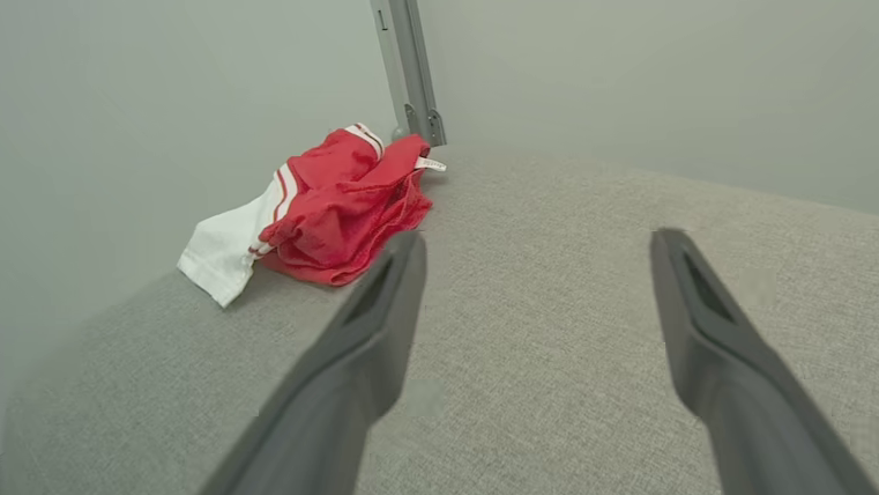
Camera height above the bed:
0.23 m
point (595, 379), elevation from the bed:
0.00 m
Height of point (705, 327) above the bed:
0.17 m
